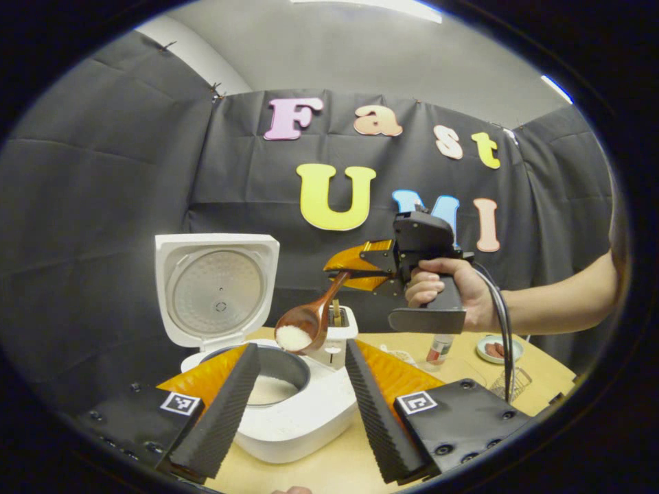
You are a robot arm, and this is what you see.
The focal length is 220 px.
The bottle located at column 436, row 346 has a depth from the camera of 547 mm.
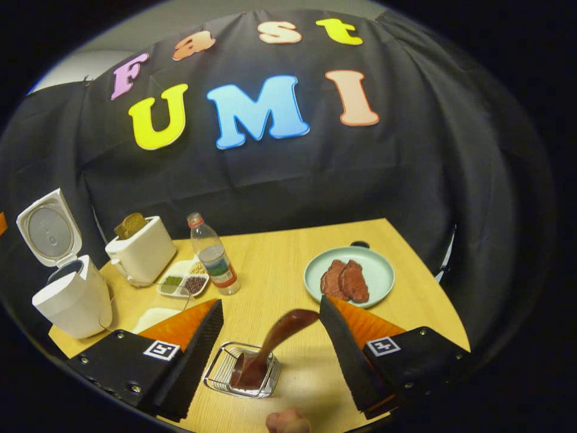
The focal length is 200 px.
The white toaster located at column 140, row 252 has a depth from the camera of 436 mm.
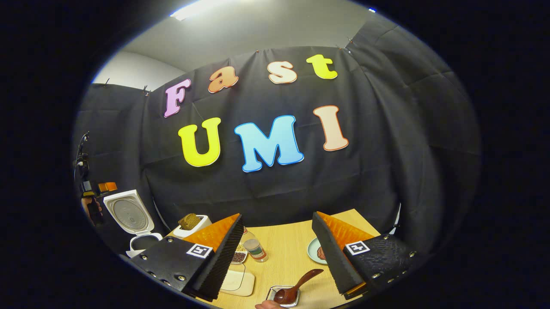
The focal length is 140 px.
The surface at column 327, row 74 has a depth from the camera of 802 mm.
